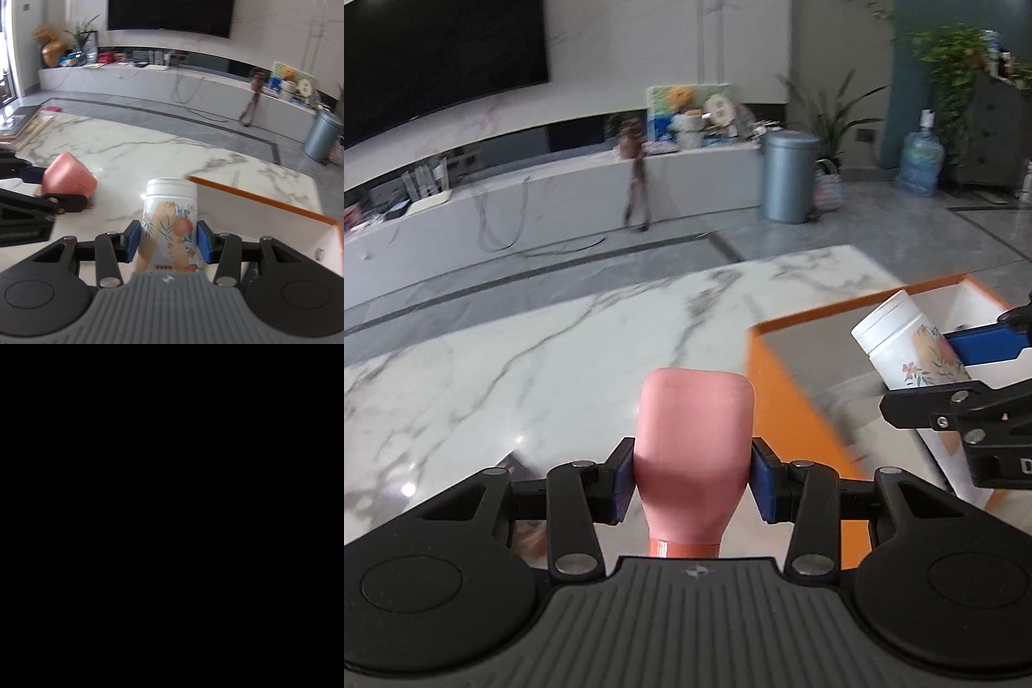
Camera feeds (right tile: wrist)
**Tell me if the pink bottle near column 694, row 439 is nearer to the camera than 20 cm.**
yes

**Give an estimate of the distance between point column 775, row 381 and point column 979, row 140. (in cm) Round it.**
293 cm

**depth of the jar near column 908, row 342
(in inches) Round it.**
6 in

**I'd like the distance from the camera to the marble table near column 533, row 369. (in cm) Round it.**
46 cm

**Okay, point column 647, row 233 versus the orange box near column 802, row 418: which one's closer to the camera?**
the orange box near column 802, row 418

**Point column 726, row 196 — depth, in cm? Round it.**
179 cm

